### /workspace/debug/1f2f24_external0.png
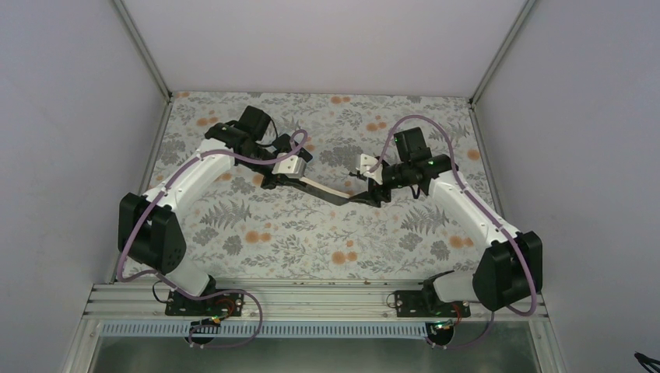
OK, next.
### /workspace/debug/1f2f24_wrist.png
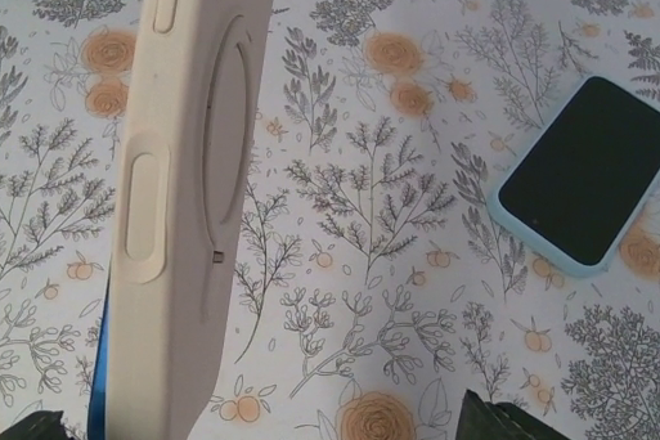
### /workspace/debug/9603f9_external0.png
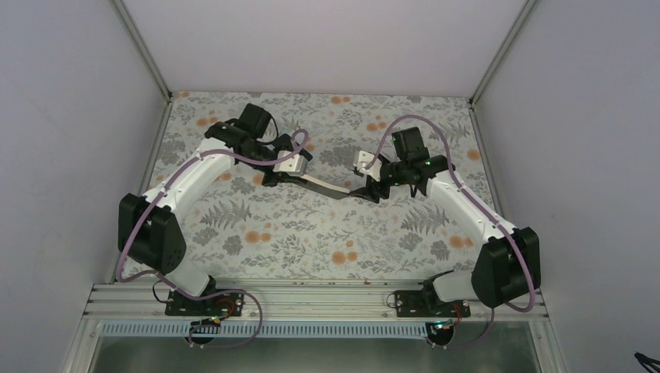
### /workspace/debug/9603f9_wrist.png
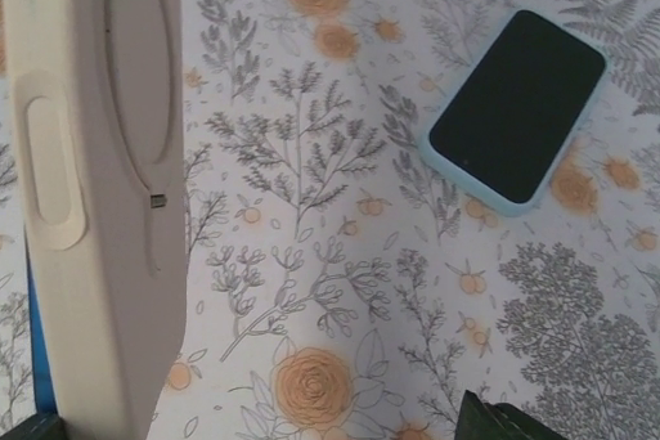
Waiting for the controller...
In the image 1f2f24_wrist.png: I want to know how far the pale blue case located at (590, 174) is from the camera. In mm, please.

344 millimetres

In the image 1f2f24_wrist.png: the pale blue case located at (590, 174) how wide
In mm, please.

76 millimetres

